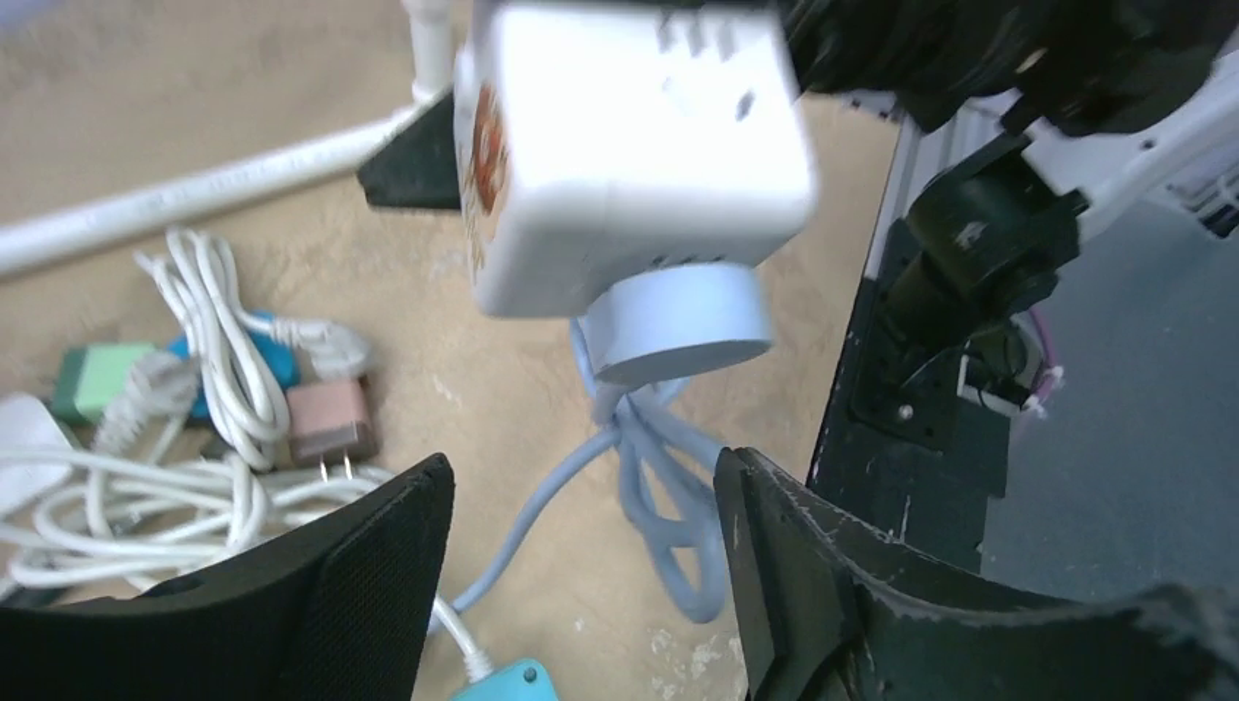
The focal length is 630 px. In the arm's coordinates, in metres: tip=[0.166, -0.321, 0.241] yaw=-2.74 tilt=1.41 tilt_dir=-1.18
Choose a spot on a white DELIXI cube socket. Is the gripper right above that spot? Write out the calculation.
White DELIXI cube socket: at (634, 146)
Spot straight below the gripper: (595, 458)
Error right in the picture ≈ 0.001 m
Error up in the picture ≈ 0.025 m
Picture right, in the arm's axes = (cos(yaw), sin(yaw)) = (cos(-2.74), sin(-2.74)) = (-0.920, -0.391)
Picture up, in the arm's axes = (-sin(yaw), cos(yaw)) = (0.391, -0.920)
Move = error right × picture right + error up × picture up = 0.001 × (-0.920, -0.391) + 0.025 × (0.391, -0.920) = (0.009, -0.023) m
New position = tip + move = (0.166, -0.321) + (0.009, -0.023) = (0.175, -0.344) m
Length of the move = √(0.009² + (-0.023)²) = 0.025 m
Lined up (within 0.02 m)? 0.025 ≥ 0.02, so no
